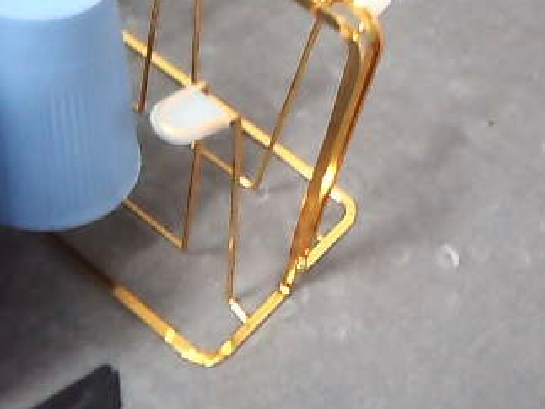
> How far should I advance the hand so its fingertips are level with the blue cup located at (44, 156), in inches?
About 7.4 inches along the axis.
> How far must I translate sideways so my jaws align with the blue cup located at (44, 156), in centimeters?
Estimate: 11.7 centimeters left.
